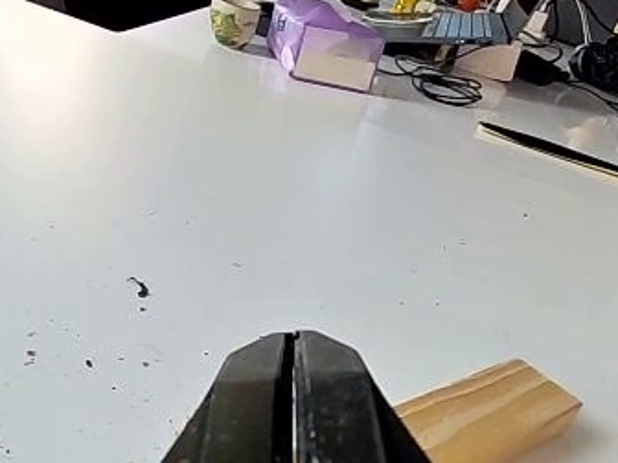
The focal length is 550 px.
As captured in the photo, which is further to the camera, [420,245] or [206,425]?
[420,245]

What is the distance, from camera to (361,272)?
31.9 centimetres

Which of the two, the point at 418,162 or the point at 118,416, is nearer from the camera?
the point at 118,416

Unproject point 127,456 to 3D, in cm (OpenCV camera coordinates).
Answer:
(-5.9, 7.3, 17.1)

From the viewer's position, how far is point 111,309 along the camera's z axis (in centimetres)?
23.0

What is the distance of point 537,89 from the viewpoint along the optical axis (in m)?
1.004

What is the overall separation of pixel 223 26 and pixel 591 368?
1.685ft

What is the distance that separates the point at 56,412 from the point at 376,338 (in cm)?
15.0

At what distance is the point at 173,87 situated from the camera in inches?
19.70

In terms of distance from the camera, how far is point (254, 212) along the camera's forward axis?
0.347 metres

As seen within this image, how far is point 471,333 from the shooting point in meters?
0.298

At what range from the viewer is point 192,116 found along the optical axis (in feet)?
1.495

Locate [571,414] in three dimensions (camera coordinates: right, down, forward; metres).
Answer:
(0.112, 0.079, 0.237)

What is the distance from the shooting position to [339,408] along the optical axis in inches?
2.76

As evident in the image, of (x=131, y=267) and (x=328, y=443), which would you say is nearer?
(x=328, y=443)

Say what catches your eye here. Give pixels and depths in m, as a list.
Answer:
- pale cup [236, 19]: 0.638 m
- purple tissue box [324, 41]: 0.615 m

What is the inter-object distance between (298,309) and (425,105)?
49.4 cm

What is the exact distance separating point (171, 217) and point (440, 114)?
449 millimetres
